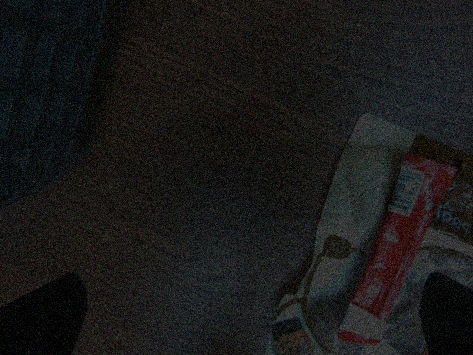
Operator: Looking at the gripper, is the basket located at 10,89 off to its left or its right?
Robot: left
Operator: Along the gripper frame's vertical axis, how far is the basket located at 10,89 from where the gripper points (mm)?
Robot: up 40
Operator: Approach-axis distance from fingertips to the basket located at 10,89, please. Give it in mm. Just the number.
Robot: 105
